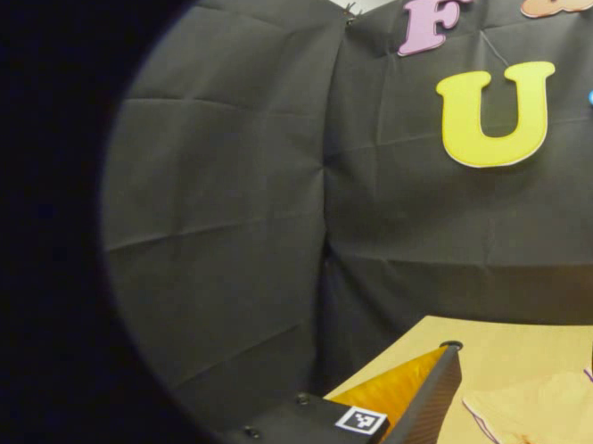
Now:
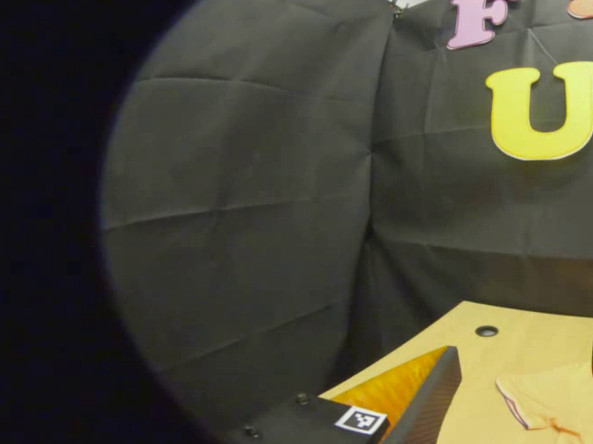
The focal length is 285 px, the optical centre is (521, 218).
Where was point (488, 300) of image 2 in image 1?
[450, 313]
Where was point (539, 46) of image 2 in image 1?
[491, 48]
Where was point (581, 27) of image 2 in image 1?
[534, 26]
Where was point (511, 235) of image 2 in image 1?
[468, 246]
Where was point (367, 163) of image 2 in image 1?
[320, 178]
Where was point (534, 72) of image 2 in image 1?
[485, 75]
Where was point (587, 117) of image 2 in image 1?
[540, 119]
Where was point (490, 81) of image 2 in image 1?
[440, 87]
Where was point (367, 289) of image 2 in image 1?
[332, 307]
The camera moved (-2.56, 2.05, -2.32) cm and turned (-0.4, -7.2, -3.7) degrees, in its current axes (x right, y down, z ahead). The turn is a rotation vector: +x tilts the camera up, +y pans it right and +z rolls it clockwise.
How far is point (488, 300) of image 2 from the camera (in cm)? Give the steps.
In image 1: (450, 313)
Lens distortion: too large to triangulate
Estimated depth ~ 85.8 cm
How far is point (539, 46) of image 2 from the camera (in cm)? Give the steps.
In image 1: (491, 48)
Lens distortion: too large to triangulate
Estimated depth ~ 86.8 cm
